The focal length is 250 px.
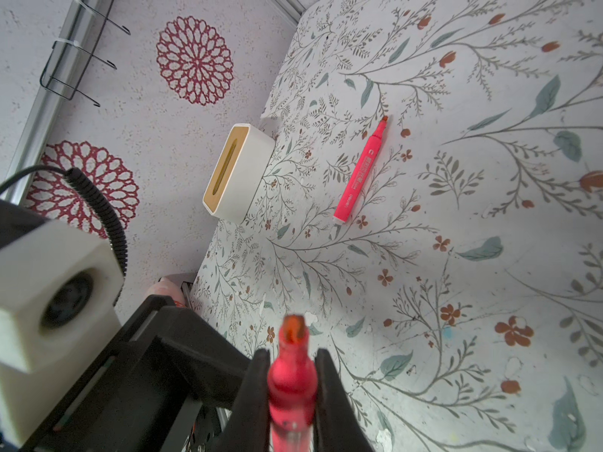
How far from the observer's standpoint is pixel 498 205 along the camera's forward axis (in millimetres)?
184

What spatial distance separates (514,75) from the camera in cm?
20.0

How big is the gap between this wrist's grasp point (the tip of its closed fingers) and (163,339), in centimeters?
7.4

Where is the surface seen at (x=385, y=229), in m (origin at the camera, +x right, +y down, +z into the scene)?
(0.081, 0.003, 0.248)

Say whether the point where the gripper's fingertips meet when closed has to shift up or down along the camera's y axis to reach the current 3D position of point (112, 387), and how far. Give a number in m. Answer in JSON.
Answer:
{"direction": "down", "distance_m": 0.019}

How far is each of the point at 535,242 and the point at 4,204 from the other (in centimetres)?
25.8

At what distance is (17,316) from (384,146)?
0.29 metres

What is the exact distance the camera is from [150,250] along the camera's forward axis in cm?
62.3

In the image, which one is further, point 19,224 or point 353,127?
point 353,127

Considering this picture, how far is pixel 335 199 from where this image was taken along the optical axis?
31.6cm

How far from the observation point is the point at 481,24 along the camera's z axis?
23.4cm

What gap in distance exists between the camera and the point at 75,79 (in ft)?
1.49

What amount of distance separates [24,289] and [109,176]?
60.3 cm

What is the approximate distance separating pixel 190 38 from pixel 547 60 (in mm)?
633

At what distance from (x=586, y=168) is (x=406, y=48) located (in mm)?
223

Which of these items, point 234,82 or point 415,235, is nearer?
point 415,235

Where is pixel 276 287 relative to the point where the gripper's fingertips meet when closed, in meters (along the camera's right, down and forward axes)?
(-0.032, 0.032, 0.261)

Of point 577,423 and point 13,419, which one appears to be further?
point 577,423

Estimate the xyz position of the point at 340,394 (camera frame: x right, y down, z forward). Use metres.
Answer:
(0.010, 0.043, 0.070)

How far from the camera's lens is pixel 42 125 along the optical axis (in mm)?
443

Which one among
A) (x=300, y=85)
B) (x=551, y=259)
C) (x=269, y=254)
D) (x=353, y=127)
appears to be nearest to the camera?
(x=551, y=259)

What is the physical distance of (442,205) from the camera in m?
0.21

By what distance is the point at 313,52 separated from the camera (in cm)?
48.9

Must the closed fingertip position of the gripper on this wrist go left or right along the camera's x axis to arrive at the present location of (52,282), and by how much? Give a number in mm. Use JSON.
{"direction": "left", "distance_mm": 64}

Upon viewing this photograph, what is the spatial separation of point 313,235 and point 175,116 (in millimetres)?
472

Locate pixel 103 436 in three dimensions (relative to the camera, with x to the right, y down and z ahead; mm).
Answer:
(-81, 81, 102)

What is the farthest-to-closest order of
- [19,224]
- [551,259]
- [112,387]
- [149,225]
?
[149,225]
[551,259]
[112,387]
[19,224]
